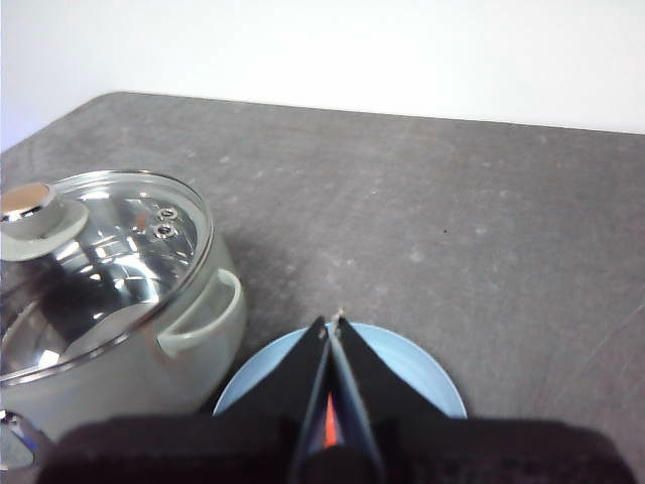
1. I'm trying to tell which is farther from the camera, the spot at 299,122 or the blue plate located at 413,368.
The spot at 299,122.
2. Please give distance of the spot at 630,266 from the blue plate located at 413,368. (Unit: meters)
0.263 m.
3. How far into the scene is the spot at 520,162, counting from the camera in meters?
0.633 m.
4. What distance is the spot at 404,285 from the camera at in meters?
0.485 m.
